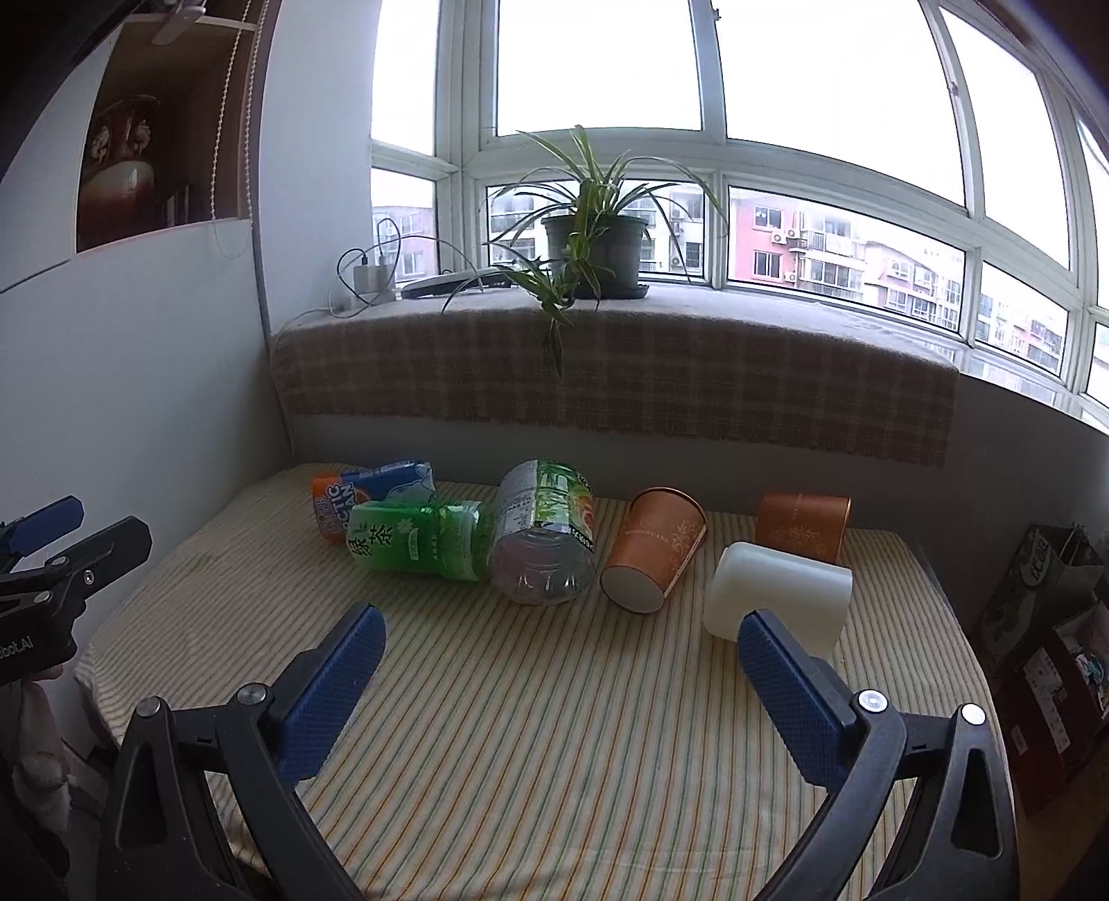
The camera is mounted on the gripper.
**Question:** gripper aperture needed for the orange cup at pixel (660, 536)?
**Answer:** 2.3 in

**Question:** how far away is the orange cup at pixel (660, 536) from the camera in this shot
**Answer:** 12.3 in

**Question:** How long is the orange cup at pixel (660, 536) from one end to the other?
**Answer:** 4.1 in

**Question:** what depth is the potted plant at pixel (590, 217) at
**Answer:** 16.1 in

